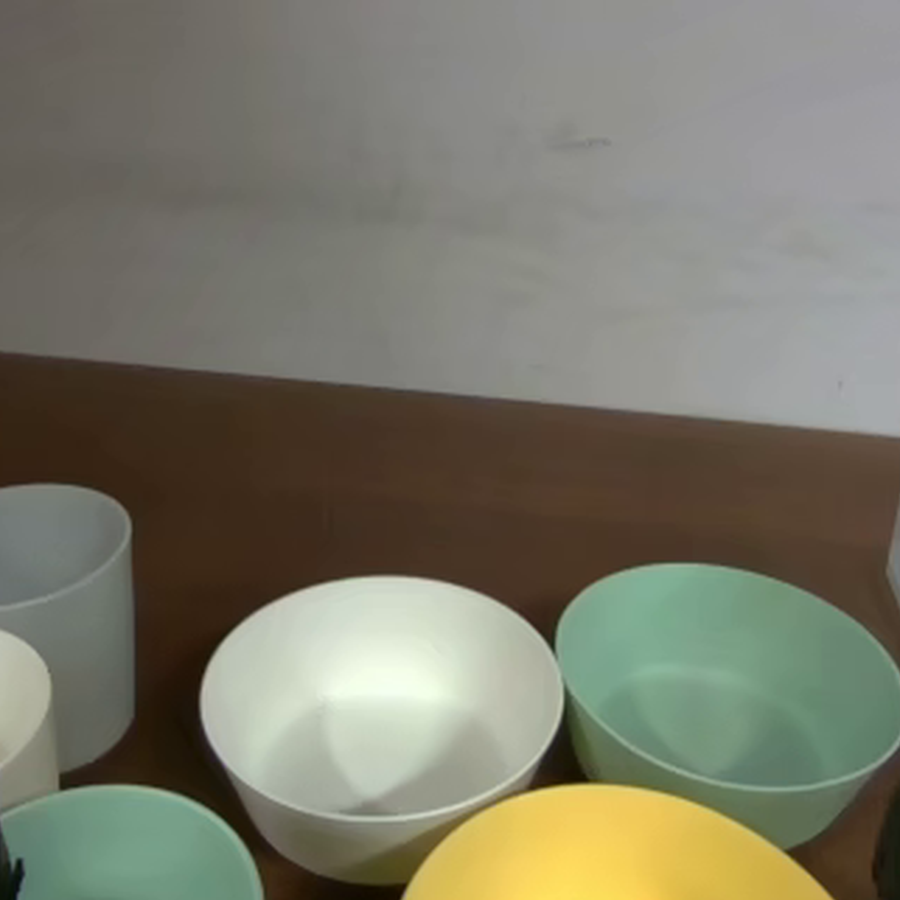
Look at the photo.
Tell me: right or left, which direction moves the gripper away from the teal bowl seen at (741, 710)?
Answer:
left
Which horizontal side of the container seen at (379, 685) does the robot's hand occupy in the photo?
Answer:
right
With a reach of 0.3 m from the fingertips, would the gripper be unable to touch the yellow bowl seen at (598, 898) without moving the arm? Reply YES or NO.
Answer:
NO
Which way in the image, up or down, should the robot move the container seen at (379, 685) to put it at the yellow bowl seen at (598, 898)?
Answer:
down
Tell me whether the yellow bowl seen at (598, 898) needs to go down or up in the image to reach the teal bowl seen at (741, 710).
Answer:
up
